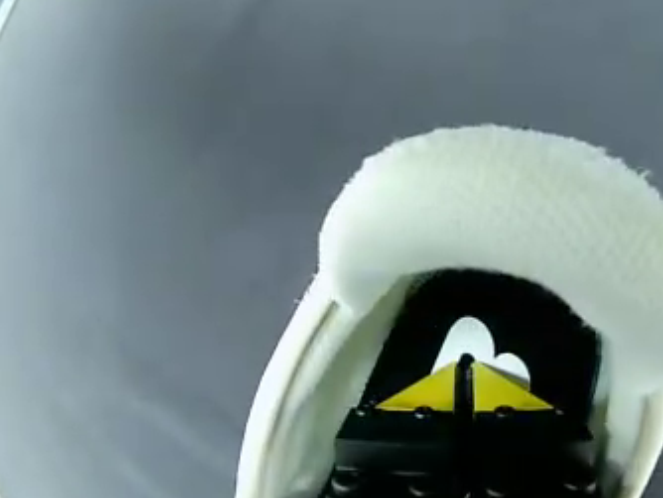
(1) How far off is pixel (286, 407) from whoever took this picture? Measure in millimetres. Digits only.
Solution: 78
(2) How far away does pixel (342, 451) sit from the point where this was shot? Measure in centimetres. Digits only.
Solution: 7.8
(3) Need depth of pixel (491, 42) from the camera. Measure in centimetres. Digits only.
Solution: 13.8
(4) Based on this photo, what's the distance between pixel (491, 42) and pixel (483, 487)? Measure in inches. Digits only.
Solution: 5.8
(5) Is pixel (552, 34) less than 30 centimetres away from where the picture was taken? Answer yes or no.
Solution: Yes
